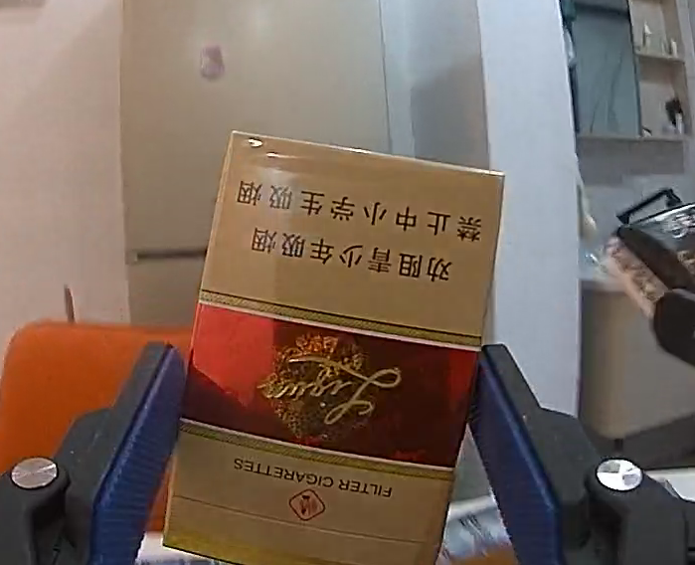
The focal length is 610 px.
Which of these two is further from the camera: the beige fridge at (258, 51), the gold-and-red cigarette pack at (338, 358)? the beige fridge
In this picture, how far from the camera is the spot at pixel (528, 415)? 3.8 in.
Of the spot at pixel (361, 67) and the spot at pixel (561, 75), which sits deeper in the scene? The spot at pixel (561, 75) is the more distant one.
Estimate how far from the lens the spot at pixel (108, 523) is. It's 3.0 in away.
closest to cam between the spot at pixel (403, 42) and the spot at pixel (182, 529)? The spot at pixel (182, 529) sits closer.
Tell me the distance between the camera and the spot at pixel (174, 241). The spot at pixel (174, 241) sits about 42.5 in away.
